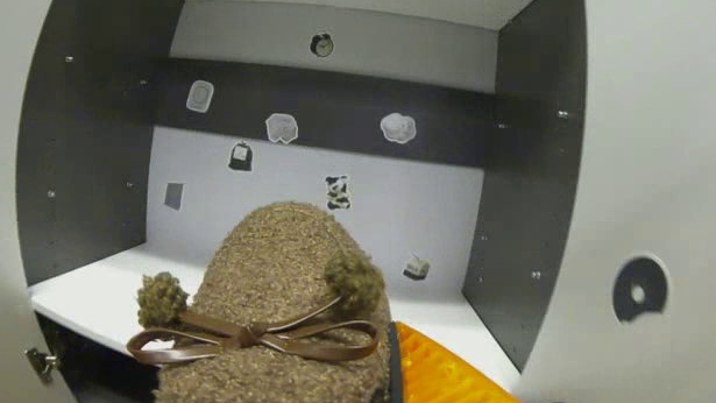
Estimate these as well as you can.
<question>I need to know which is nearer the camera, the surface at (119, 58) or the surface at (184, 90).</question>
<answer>the surface at (119, 58)</answer>
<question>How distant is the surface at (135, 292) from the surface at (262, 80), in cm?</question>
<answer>38 cm</answer>
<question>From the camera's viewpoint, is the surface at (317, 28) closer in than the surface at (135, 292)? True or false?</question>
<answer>false</answer>
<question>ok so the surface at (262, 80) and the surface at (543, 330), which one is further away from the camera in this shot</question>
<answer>the surface at (262, 80)</answer>
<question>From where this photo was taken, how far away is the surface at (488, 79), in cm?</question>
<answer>50 cm</answer>
